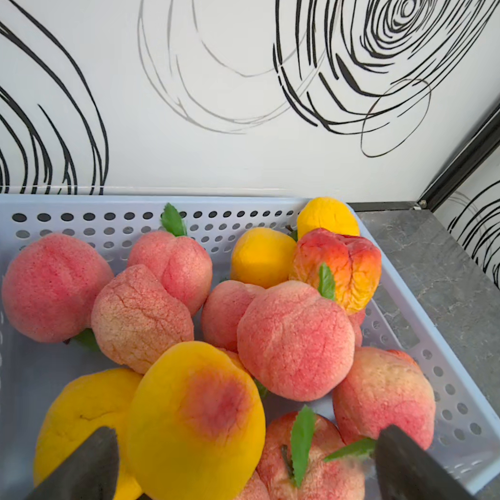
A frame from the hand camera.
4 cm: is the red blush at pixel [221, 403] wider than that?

no

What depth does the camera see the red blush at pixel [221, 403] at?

146 mm

